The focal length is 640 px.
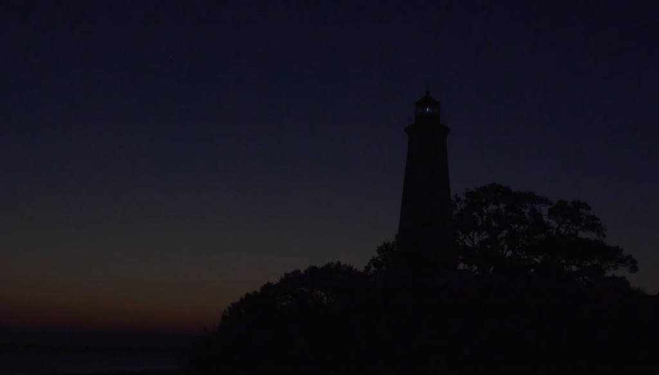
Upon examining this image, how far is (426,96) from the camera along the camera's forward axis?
38.6 metres

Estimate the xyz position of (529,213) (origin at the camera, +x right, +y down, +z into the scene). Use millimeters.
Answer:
(11164, 1438, 35812)

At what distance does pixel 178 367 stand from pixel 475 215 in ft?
59.5

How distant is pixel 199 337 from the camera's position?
2486 centimetres

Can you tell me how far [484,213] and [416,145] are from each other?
5596 mm

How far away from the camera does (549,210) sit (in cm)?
3603

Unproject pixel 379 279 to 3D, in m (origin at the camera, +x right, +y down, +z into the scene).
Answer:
(1.98, 3.66, 25.50)

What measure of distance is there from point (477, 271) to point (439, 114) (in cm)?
942

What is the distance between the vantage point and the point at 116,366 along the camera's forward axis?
7912 cm

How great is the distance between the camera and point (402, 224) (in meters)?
35.2

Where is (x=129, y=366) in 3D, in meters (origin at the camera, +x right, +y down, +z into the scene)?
(-23.67, 21.27, 75.94)

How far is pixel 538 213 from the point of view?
1411 inches

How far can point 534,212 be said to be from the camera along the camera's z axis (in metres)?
35.8

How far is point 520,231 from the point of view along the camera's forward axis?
3534cm

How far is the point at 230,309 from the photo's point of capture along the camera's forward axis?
1098 inches
